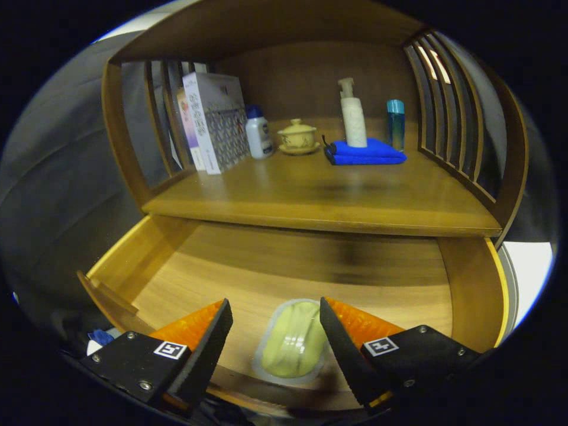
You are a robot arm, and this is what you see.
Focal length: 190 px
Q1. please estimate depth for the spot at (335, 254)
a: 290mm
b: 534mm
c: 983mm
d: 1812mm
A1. a

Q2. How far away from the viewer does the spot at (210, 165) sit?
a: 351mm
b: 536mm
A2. a

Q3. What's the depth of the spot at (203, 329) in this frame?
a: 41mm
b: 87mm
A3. b

